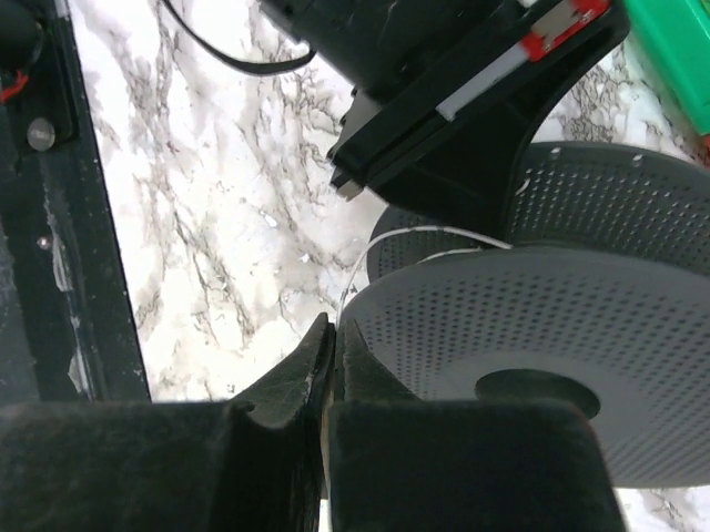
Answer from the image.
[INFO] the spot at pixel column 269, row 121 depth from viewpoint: 13.8 inches
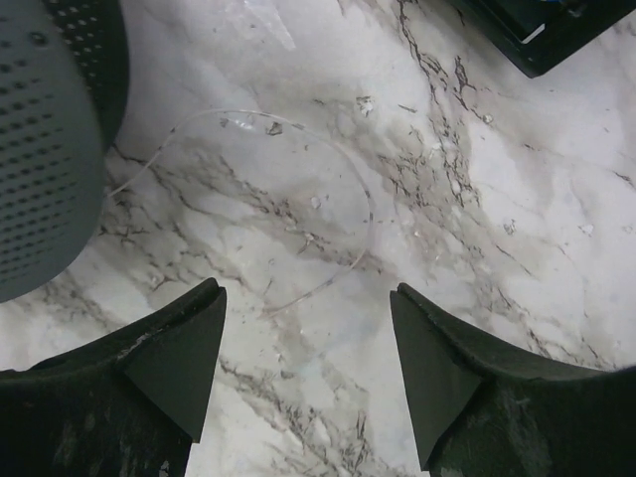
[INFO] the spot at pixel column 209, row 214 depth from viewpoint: 8.0 inches
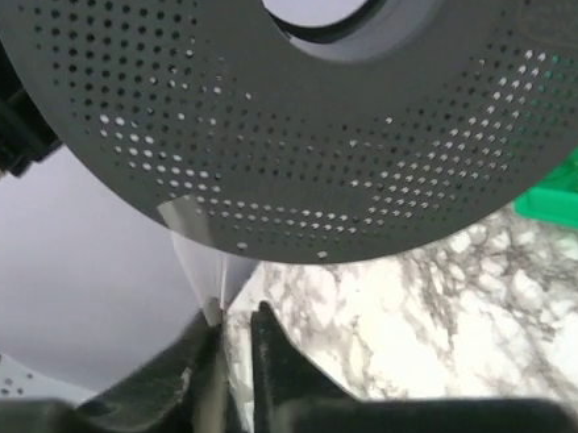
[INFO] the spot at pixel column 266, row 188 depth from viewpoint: 6.7 inches
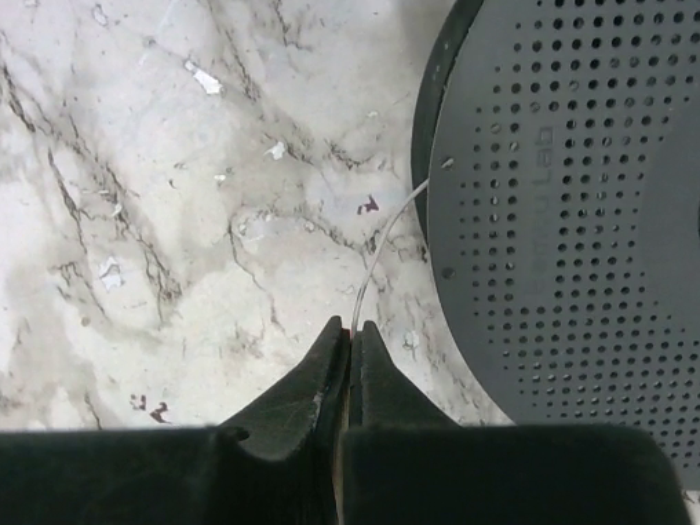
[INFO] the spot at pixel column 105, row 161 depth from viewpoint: 9.6 inches
